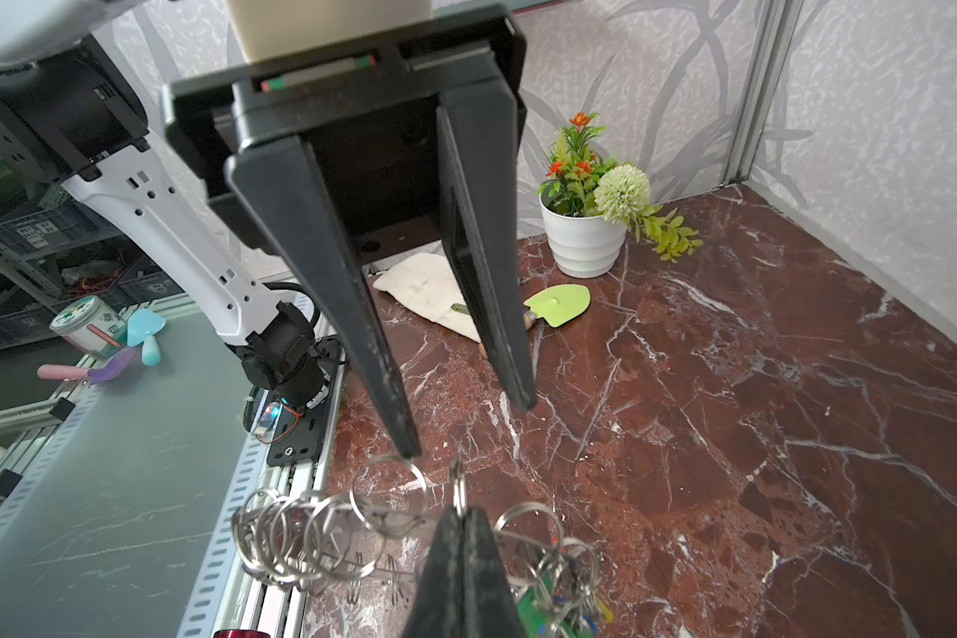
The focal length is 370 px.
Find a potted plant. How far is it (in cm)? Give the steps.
Position in the image: (580, 246)
Edge pixels: (553, 252), (644, 174)
Span in pixels = sqrt((644 - 553)**2 + (252 - 174)**2) = 120 px
Real span ~ 15.8 cm
Depth = focal length * real span / span in pixels = 370 * 15.8 / 120 = 48.7 cm
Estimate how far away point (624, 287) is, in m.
0.549
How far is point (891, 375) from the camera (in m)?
0.385
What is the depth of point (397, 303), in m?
0.645
